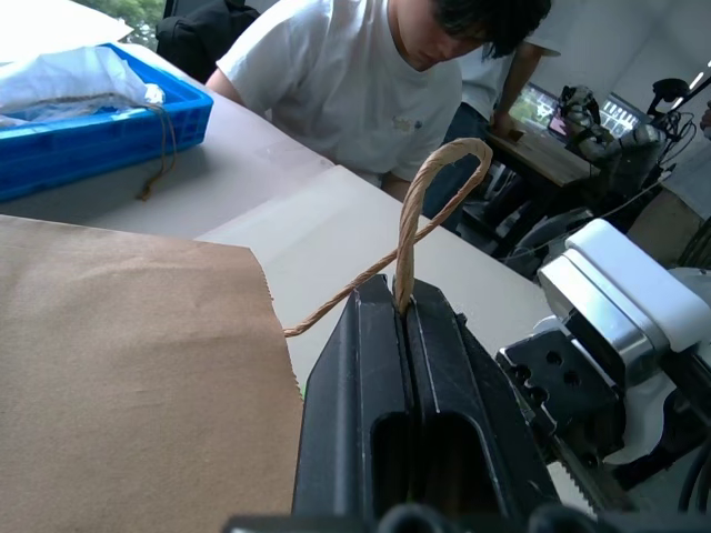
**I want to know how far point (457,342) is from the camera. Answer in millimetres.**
~71 millimetres.

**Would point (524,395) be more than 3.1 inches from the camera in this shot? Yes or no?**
Yes.

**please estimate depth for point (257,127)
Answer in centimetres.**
~65.1 centimetres.

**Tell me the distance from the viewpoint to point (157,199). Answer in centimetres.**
~40.2 centimetres.

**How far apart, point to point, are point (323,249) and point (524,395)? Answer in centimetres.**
~32.7 centimetres.

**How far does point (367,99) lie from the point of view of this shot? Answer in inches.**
~32.4 inches.

